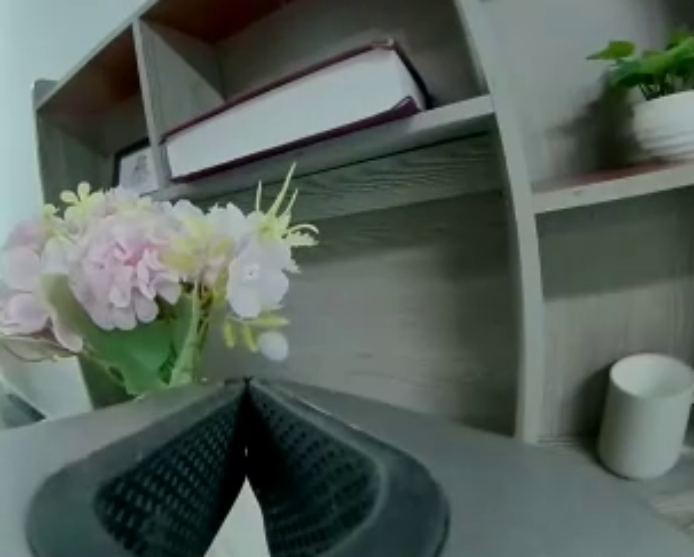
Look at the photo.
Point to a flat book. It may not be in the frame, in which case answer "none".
310,113

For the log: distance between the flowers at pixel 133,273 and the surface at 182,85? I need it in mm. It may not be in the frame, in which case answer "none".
341 millimetres

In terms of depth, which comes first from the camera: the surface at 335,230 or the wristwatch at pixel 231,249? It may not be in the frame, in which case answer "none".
none

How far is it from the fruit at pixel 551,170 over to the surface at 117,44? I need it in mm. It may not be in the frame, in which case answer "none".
none

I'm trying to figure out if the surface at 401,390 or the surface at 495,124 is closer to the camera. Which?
the surface at 495,124

